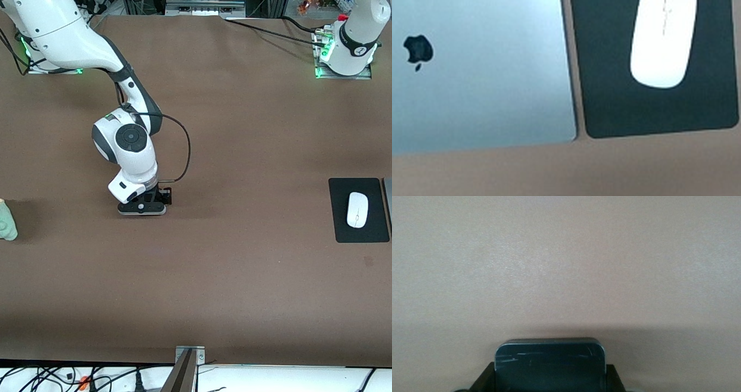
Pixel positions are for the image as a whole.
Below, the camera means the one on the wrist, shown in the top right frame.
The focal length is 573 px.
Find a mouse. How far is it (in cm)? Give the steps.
Pixel: (663, 29)
Opposite edges: (635, 27), (692, 36)
Size in pixels = sqrt((692 - 635)**2 + (36 - 27)**2) = 58 px
True size ~ 5.9 cm
Depth = focal length * true size / size in pixels = 573 * 5.9 / 58 = 58.3 cm
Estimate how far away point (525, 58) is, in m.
0.593
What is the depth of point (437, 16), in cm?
58.9
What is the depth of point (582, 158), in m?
0.619
